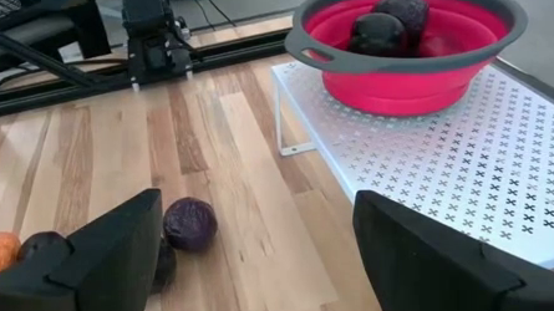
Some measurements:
Question: What is the Euclidean distance from the gripper fingertips to the dark red fruit at <188, 220>?
Answer: 345 mm

